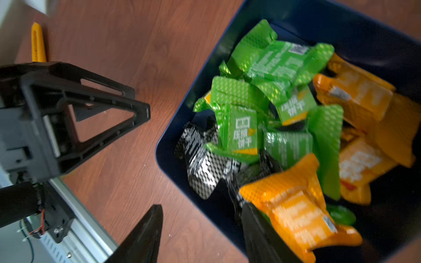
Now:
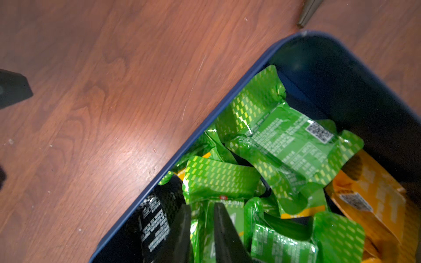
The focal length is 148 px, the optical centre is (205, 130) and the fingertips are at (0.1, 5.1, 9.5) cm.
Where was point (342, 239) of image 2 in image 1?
[328, 121]
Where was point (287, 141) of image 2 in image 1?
[276, 62]
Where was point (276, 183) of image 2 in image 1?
[271, 93]
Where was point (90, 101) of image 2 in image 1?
[147, 76]
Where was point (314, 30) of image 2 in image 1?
out of view
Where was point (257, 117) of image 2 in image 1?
[255, 56]
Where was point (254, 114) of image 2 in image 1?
[253, 55]
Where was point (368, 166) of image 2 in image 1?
[351, 72]
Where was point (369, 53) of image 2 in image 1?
out of view
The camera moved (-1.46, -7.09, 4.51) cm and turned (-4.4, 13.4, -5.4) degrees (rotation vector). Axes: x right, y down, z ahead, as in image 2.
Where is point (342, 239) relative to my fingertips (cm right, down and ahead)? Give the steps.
Same point in image 1: (328, 121)
Lens distortion: small
With the camera's turn undone = (328, 121) rotated by (4.4, -13.4, 5.4) degrees = (279, 120)
Parallax in y = 120 - 239 = -119 px
Pixels from centre = 120 - 130 = -10 px
Depth = (focal length × move down - pixels from centre × move ahead) / parallax = (148 × (-7.09) - (-10) × 4.51) / (-119) = (-1049.32 - (-45.1)) / (-119) = -1004.22 / (-119) = 8.4 cm
Right of the camera ≈ 7.8 cm
Down from the camera ≈ 5.8 cm
From the fingertips = (right, down, depth) - fingertips = (7.8, 5.8, 8.4) - (0.1, 5.1, 9.5) = (7.7, 0.7, -1.1) cm
If I closed now, would that point be between the fingertips? no
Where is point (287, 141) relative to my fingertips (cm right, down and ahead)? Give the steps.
Same point in image 1: (276, 62)
Lens distortion: small, but non-square pixels can throw off triangulation
Depth ≈ 9.8 cm
Right of the camera = (x - centre x) × depth / focal length = (287 - 205) × 9.8 / 148 = 5.4 cm
Down from the camera = (y - centre y) × depth / focal length = (141 - 130) × 9.8 / 148 = 0.7 cm
From the fingertips = (right, down, depth) - fingertips = (5.4, 0.7, 9.8) - (0.1, 5.1, 9.5) = (5.3, -4.4, 0.3) cm
If I closed now, would that point be between the fingertips? no
